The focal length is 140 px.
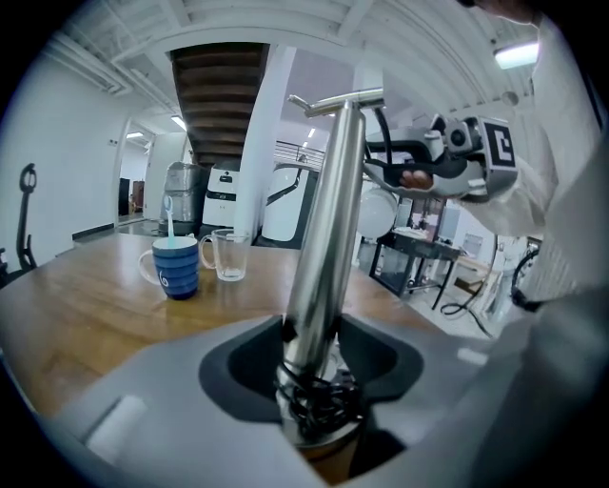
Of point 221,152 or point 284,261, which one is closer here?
point 284,261

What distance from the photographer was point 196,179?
1.626 metres

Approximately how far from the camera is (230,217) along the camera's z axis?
5.363 ft

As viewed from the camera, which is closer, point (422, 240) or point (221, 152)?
point (422, 240)

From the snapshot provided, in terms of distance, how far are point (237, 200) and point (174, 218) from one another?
140.1cm

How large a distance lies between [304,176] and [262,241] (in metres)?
0.780

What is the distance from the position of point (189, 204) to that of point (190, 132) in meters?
1.309

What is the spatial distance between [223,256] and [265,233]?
1219 mm

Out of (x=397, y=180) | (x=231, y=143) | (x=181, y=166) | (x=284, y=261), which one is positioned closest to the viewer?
(x=397, y=180)

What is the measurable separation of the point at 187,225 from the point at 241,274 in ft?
6.551

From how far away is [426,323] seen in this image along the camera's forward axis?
0.220 m

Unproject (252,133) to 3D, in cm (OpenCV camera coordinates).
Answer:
(-42.9, -87.6, 93.4)

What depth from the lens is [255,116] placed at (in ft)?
2.941

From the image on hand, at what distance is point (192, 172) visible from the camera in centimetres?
153.4

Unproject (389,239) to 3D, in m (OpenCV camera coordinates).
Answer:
(0.776, -0.040, 1.231)

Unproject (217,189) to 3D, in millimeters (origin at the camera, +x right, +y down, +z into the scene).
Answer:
(-1086, -668, 1517)

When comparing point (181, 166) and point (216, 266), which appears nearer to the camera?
point (216, 266)

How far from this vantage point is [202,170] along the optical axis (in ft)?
5.540

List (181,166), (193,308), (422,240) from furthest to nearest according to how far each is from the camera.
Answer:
1. (181,166)
2. (422,240)
3. (193,308)

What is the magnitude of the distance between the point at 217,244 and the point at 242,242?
0.164 ft

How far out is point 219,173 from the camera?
1480 mm

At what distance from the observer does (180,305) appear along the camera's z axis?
178 millimetres

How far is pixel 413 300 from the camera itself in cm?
148.6
